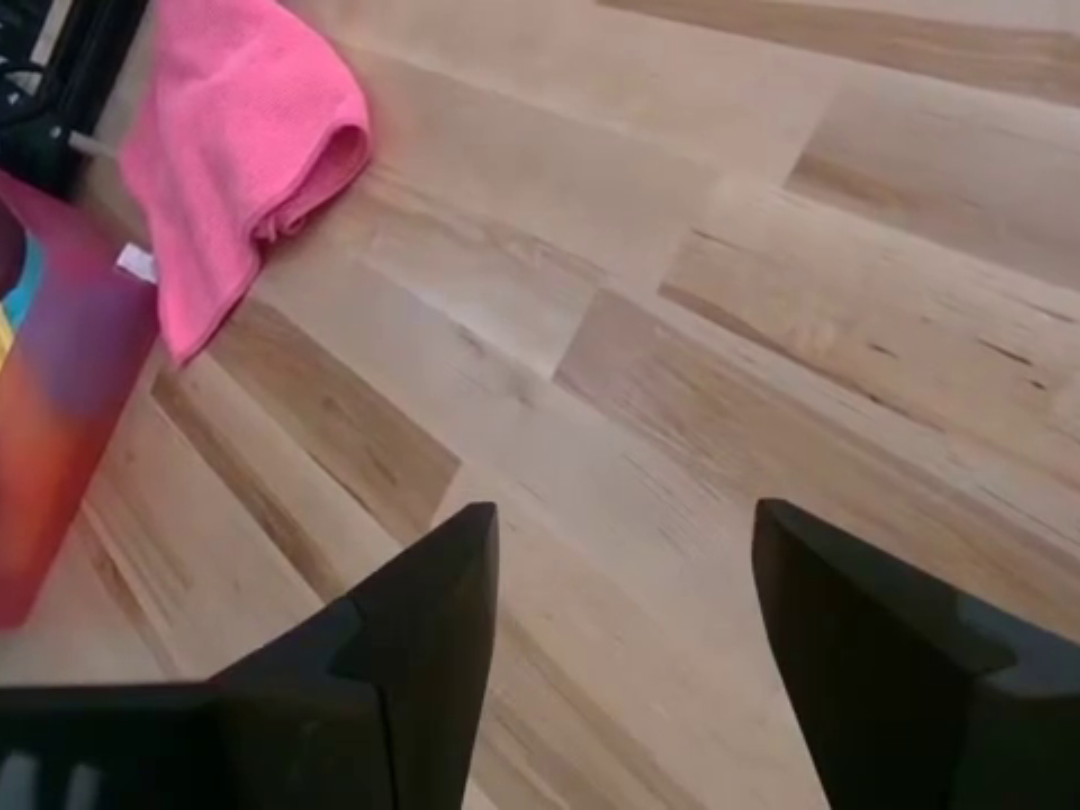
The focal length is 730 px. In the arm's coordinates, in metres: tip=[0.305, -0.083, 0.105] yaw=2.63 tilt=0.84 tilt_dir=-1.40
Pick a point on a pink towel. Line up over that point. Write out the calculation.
Pink towel: at (248, 138)
Where the gripper would land: (845, 563)
Offset right in the image ~ -0.250 m
Offset up in the image ~ 0.208 m
Image right, in the arm's axes = (cos(yaw), sin(yaw)) = (cos(2.63), sin(2.63)) = (-0.872, 0.490)
Image up, in the arm's axes = (-sin(yaw), cos(yaw)) = (-0.490, -0.872)
Move = offset right * image right + offset up * image up = -0.250 * (-0.872, 0.490) + 0.208 * (-0.490, -0.872) = (0.116, -0.304) m
Target = tip + move = (0.305, -0.083) + (0.116, -0.304) = (0.421, -0.387) m
Length of the move = sqrt(0.116**2 + (-0.304)**2) = 0.325 m
Lined up before the move (within 0.02 m)? 0.325 >= 0.02, so no
